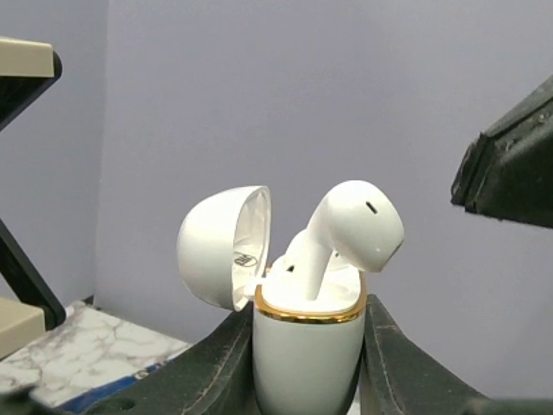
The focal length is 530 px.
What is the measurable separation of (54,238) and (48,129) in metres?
0.17

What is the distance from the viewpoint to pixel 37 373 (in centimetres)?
73.8

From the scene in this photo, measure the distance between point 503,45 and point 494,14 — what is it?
0.128 ft

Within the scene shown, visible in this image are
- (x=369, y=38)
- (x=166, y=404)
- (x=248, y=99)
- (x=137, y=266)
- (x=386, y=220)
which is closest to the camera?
(x=166, y=404)

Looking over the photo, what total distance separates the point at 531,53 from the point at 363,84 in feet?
0.70

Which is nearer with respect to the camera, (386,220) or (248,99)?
(386,220)

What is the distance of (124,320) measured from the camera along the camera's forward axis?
90.6 cm

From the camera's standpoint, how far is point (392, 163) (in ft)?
2.37

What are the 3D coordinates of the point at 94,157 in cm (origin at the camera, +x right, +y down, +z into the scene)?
(-29.7, -8.0, 91.6)

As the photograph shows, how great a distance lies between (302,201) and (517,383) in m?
0.40

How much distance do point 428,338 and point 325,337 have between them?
2.285 feet

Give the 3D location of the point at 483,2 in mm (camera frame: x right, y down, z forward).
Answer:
(253, -251, 638)

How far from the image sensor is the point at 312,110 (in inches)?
29.75

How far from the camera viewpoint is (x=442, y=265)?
71.7cm

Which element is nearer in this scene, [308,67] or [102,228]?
[308,67]

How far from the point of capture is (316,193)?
776 mm

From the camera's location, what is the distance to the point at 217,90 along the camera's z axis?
81.3 cm

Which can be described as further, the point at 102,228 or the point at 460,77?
the point at 102,228

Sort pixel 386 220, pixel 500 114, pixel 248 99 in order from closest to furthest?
pixel 386 220, pixel 500 114, pixel 248 99

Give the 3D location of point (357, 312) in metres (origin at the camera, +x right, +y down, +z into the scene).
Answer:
(0.016, 0.021, 0.105)

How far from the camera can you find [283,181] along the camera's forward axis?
0.79m

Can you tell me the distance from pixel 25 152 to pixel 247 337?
0.77m

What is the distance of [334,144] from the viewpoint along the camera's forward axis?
2.465ft
